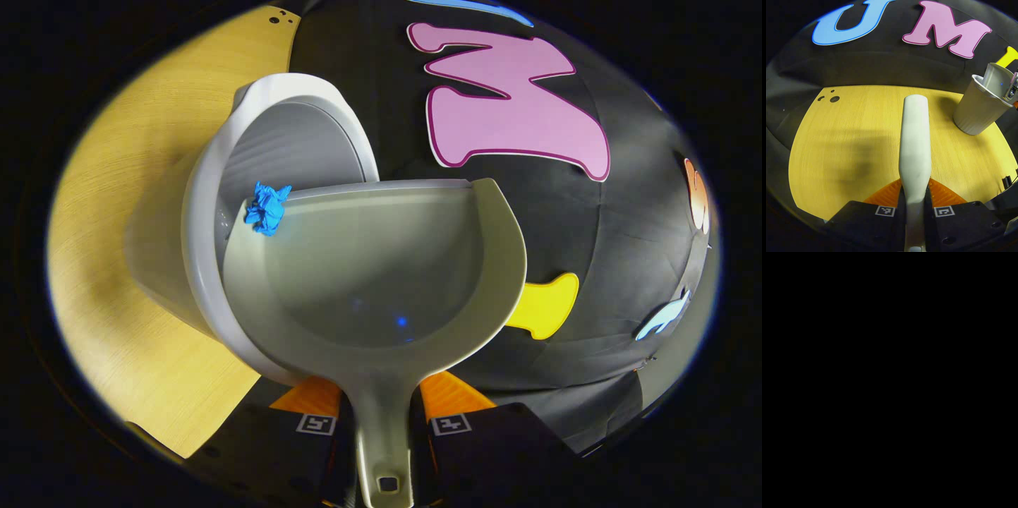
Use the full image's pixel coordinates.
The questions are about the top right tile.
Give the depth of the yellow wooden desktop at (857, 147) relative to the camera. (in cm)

37.5

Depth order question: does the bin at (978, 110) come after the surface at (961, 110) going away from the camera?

No

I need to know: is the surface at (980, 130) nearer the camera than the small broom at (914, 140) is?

No

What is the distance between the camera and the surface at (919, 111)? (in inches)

5.1

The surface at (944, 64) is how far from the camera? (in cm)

43.8

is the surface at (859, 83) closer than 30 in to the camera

Yes

